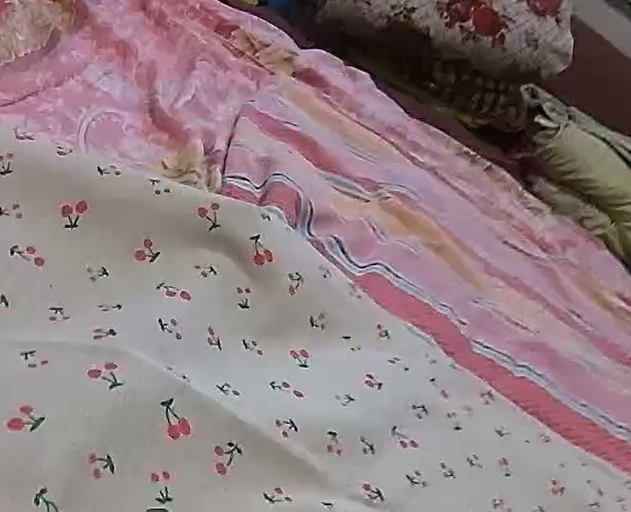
Input: How far from the camera would you say the spot at (73, 194) is?
Output: 38.9 centimetres.
Input: Quick one: depth of the spot at (522, 313)?
Output: 67.2 centimetres.
Input: How far is the spot at (381, 45) from where the picture was taken?
Output: 153.3 centimetres.
Input: Compute the depth of the spot at (397, 491) in camera coordinates.
Output: 36.6 centimetres.
Input: Depth estimate for the spot at (336, 208), please.
Output: 62.5 centimetres.
Input: From where this photo was taken, how far away is the spot at (444, 68)?
Output: 159.4 centimetres.
